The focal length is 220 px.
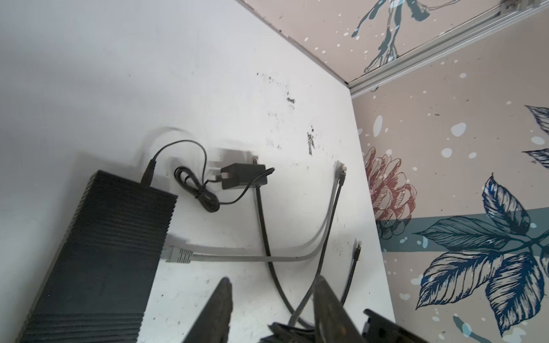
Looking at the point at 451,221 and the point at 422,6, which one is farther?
the point at 451,221

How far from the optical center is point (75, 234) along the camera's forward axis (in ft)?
0.50

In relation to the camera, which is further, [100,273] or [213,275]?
[213,275]

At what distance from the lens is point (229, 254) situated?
0.875 ft

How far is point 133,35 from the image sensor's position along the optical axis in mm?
231

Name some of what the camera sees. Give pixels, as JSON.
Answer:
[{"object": "grey flat cable", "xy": [264, 258]}]

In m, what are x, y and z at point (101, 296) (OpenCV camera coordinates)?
(-0.122, 0.081, 0.156)

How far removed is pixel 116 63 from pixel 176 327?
0.25m

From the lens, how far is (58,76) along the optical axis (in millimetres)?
178

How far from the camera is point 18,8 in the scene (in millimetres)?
167

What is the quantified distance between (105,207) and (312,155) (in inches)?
14.18

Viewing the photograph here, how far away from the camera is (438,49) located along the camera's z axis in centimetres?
60.0

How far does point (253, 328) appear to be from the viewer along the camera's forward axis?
27.3 centimetres

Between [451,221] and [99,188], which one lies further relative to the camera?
[451,221]

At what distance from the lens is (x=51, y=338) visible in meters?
0.14

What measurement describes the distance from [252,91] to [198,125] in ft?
0.41

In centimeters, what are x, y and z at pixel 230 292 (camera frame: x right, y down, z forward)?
(-1.8, 4.6, 9.1)

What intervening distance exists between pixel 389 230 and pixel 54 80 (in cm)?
76.6
